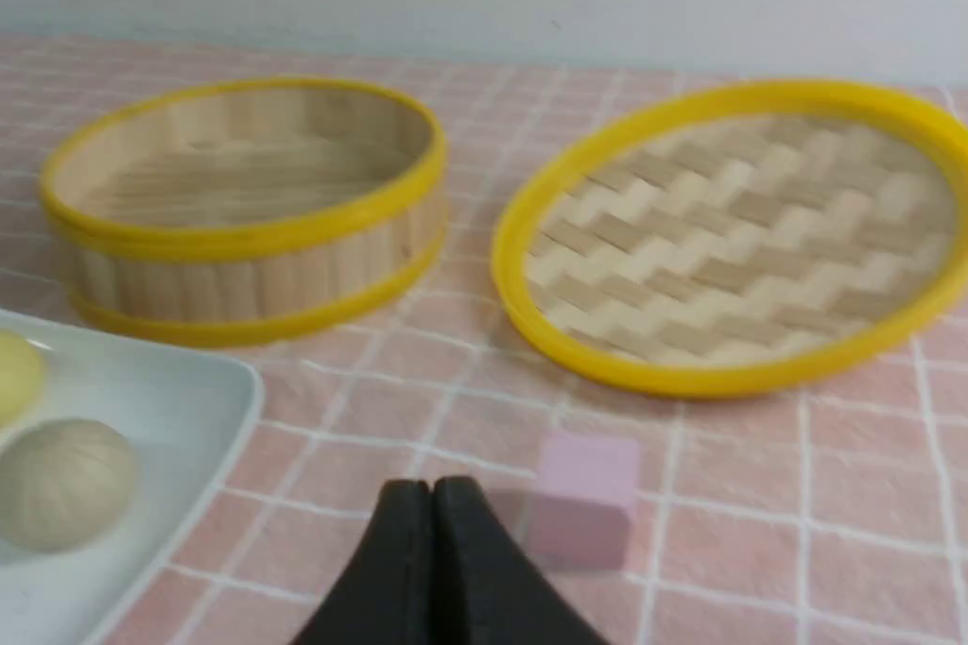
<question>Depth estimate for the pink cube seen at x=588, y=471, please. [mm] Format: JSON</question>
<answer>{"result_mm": 295}</answer>
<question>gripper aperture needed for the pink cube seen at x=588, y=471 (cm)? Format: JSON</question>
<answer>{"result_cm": 3.3}</answer>
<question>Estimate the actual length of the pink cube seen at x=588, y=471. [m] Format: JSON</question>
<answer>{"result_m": 0.047}</answer>
